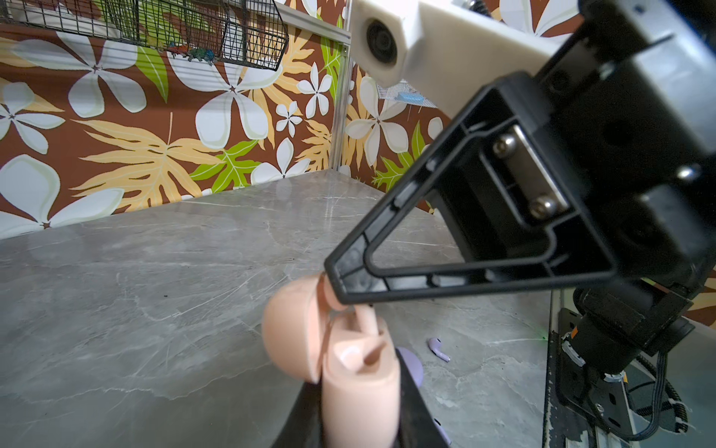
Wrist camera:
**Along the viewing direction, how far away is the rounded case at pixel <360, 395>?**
Roughly 2.2 inches from the viewpoint.

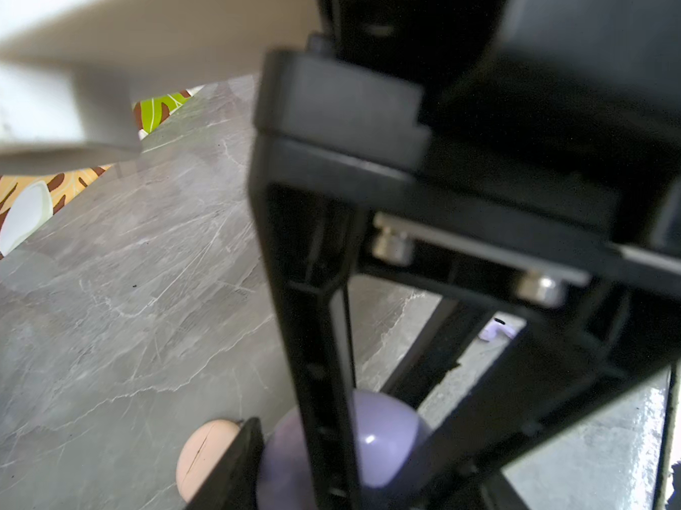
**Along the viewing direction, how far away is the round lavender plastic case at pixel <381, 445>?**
Roughly 3.0 inches from the viewpoint.

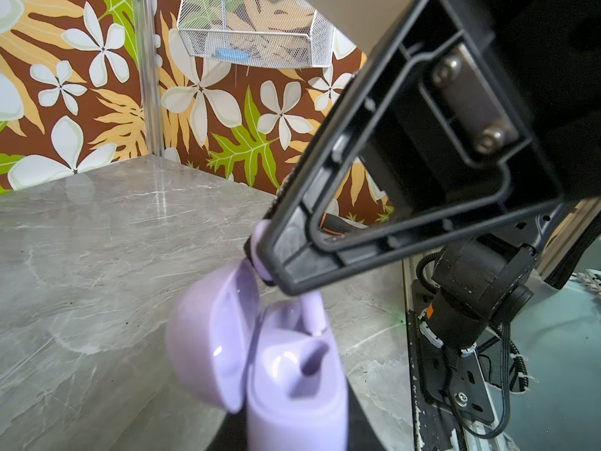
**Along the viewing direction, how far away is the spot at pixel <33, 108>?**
Roughly 18.3 inches from the viewpoint.

